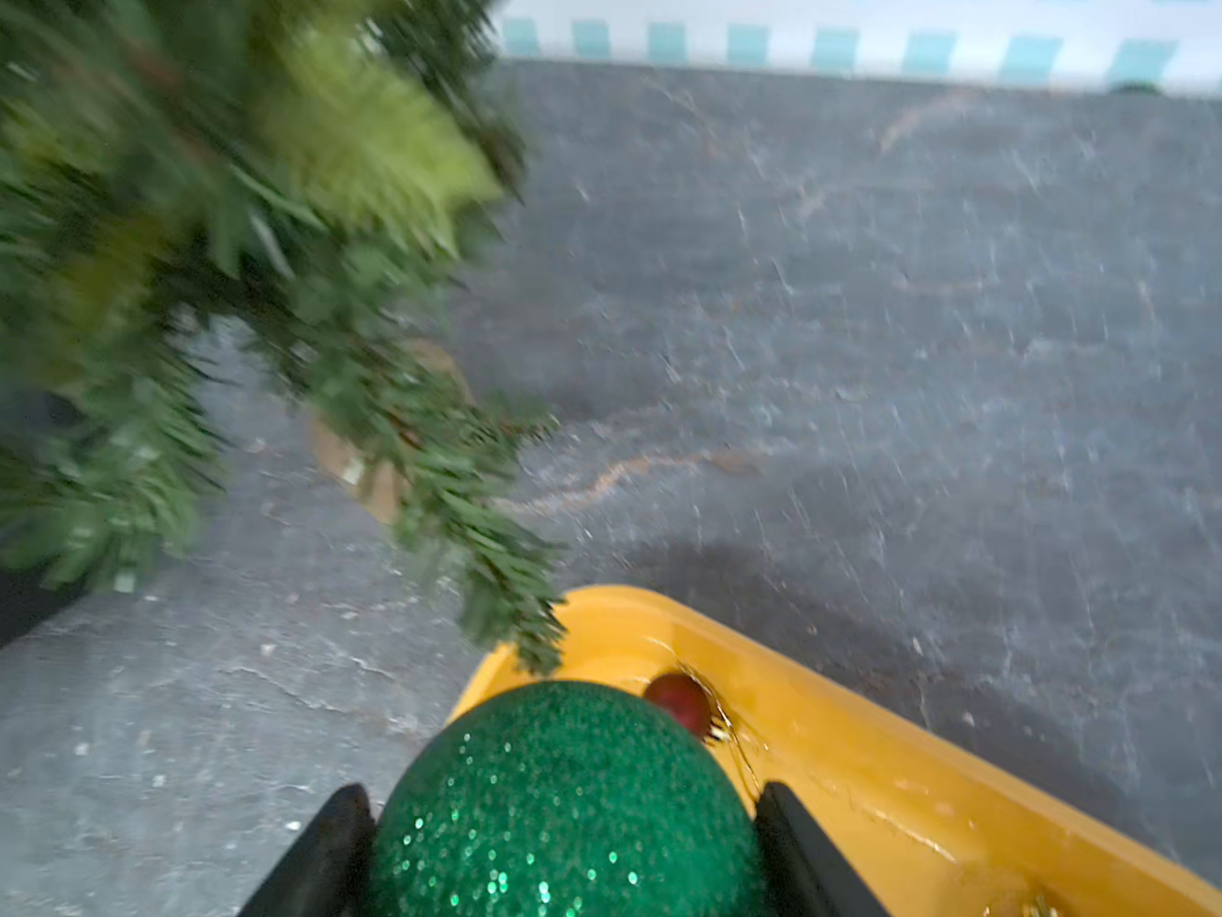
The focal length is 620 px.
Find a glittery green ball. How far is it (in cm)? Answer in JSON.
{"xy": [567, 907], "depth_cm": 6.7}
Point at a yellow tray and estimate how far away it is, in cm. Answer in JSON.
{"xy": [959, 842], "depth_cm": 22.3}
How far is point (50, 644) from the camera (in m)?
0.321
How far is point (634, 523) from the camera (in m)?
0.300
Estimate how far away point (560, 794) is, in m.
0.074
